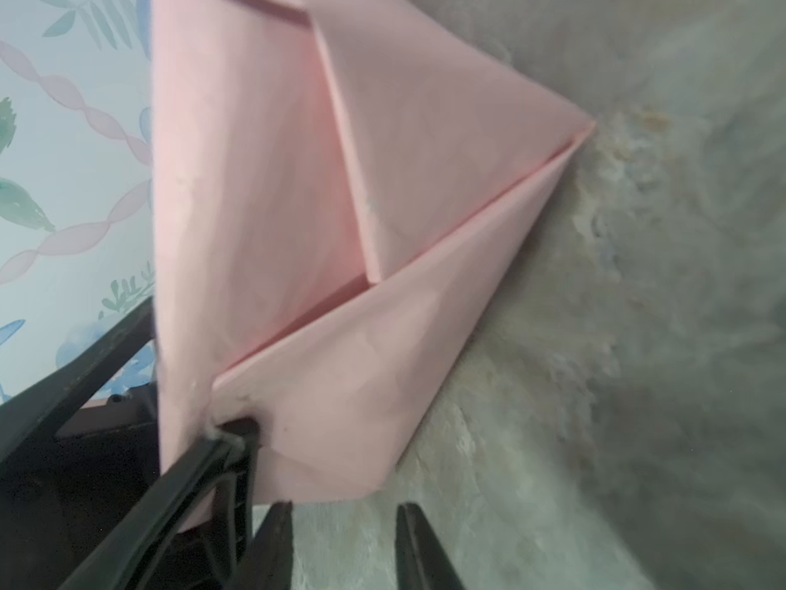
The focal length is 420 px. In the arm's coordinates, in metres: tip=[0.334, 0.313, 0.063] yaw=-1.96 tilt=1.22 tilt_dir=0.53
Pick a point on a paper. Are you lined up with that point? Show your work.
Paper: pixel (360, 158)
Spot straight below the gripper: (502, 494)
Gap right in the picture ≈ 0.039 m (as if seen from straight overhead; perspective puts the point's pixel left of the landing spot)
Gap up in the picture ≈ 0.063 m
Picture right, in the arm's axes = (cos(yaw), sin(yaw)) = (cos(-1.96), sin(-1.96)) = (-0.379, -0.925)
Picture up, in the arm's axes = (-sin(yaw), cos(yaw)) = (0.925, -0.379)
Move = gap right * picture right + gap up * picture up = 0.039 * (-0.379, -0.925) + 0.063 * (0.925, -0.379) = (0.043, -0.060) m
New position = tip + move = (0.334, 0.313) + (0.043, -0.060) = (0.377, 0.253) m
Distance to move = sqrt(0.043^2 + (-0.060)^2) = 0.074 m
Lined up (within 0.02 m)? 0.074 >= 0.02, so no
